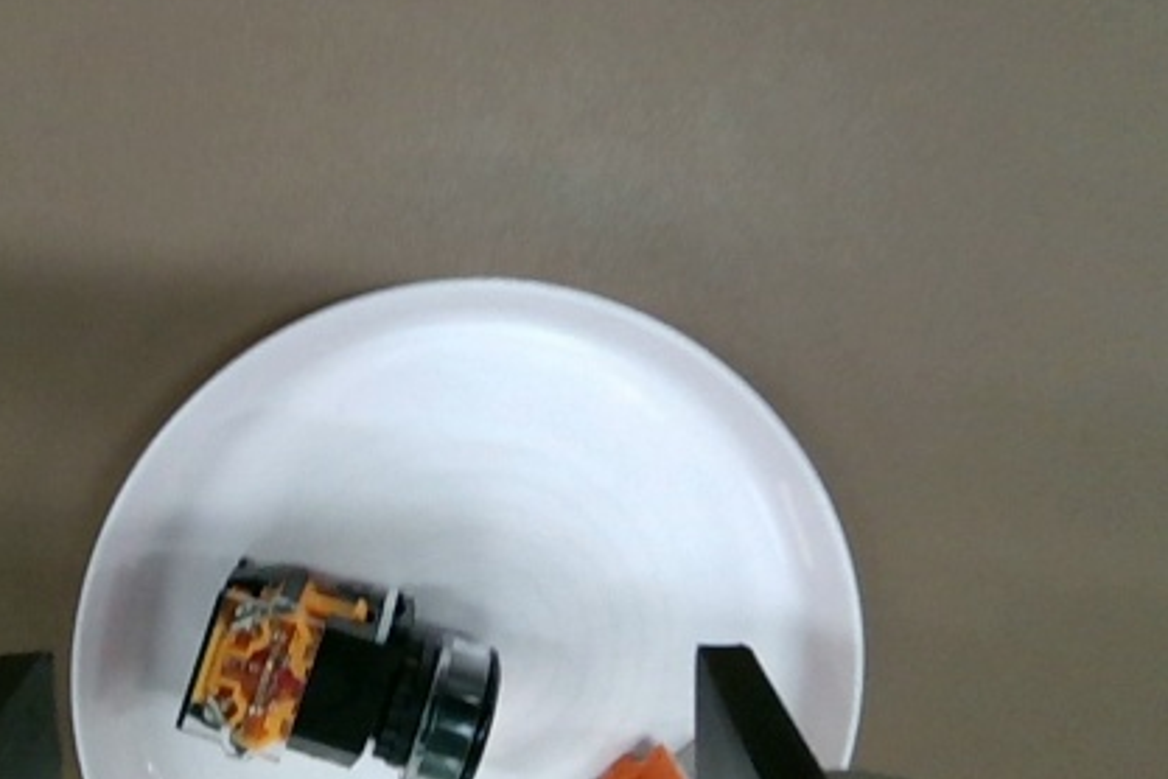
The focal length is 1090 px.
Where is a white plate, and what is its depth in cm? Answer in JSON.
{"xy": [516, 452], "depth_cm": 26.2}
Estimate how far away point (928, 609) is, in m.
0.276
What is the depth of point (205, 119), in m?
0.259
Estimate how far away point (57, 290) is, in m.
0.258
